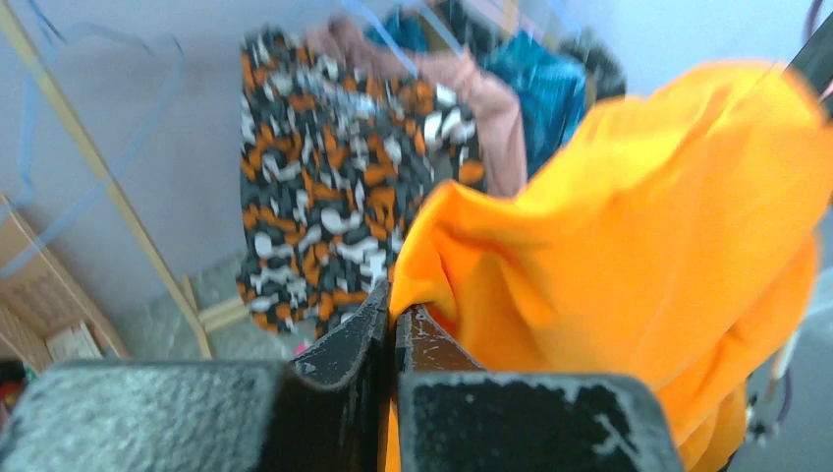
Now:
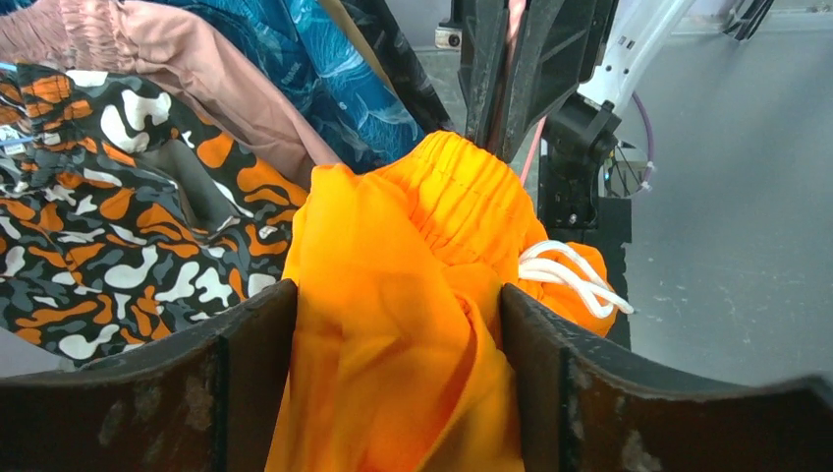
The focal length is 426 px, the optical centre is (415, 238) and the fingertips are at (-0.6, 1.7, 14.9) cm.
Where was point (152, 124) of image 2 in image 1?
[448, 141]
